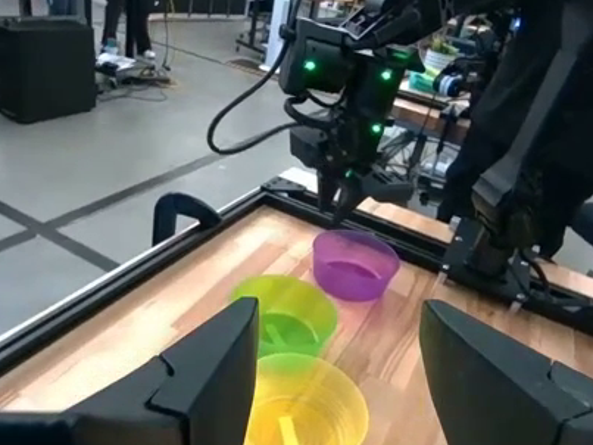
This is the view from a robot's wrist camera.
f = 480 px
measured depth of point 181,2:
548.7 cm
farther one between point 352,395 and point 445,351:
point 352,395
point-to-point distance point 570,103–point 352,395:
37.7 cm
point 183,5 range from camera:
553.1 cm
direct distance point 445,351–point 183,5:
613.1 cm
